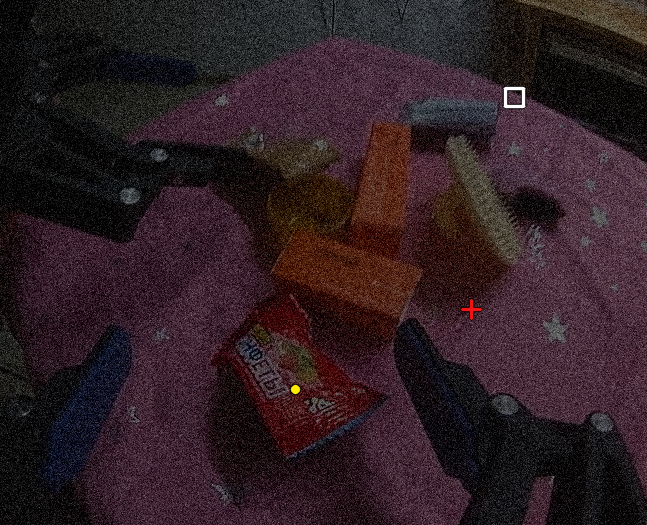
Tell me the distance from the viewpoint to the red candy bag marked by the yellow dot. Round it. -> 11 cm
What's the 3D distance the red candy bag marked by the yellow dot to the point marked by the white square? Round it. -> 30 cm
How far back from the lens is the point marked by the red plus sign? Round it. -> 16 cm
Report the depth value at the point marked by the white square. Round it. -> 28 cm
